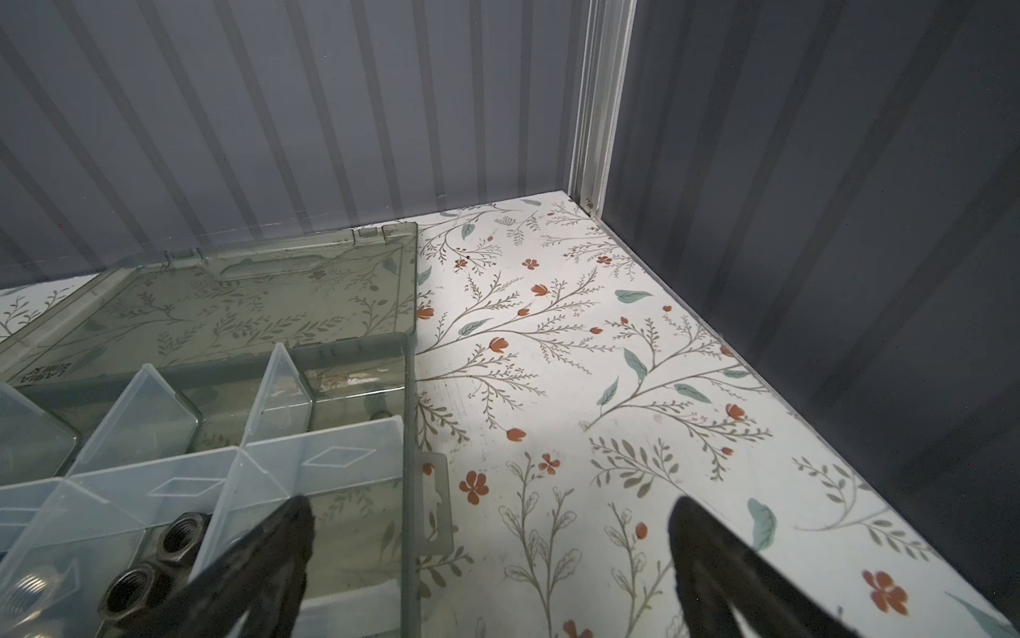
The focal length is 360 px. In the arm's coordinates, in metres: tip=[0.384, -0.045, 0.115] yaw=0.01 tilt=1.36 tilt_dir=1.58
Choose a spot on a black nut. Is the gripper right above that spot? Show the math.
Black nut: pixel (182, 537)
Where the gripper would land: (492, 626)
Gap right in the image ≈ -0.162 m
Gap up in the image ≈ 0.037 m
Image right, in the arm's axes = (cos(yaw), sin(yaw)) = (cos(0.01), sin(0.01)) = (1.000, 0.010)
Image up, in the arm's axes = (-sin(yaw), cos(yaw)) = (-0.010, 1.000)
Move = gap right * image right + gap up * image up = -0.162 * (1.000, 0.010) + 0.037 * (-0.010, 1.000) = (-0.162, 0.035) m
Target = tip + move = (0.384, -0.045) + (-0.162, 0.035) = (0.222, -0.010) m
Distance to move = sqrt((-0.162)^2 + 0.035^2) = 0.166 m
Lined up (within 0.02 m)? 0.166 >= 0.02, so no
